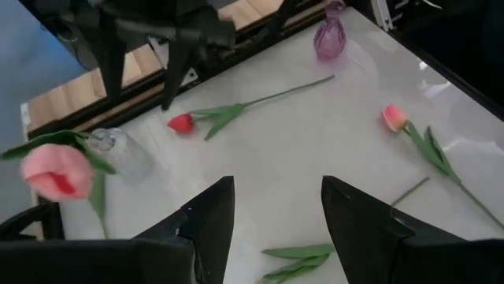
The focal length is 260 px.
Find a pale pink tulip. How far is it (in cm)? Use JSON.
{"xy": [394, 117], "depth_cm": 41.5}
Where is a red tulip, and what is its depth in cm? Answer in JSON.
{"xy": [181, 123], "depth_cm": 46.5}
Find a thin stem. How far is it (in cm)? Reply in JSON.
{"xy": [419, 184], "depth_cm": 38.8}
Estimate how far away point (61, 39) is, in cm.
192.1
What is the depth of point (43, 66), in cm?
184.7
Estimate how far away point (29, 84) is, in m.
1.78
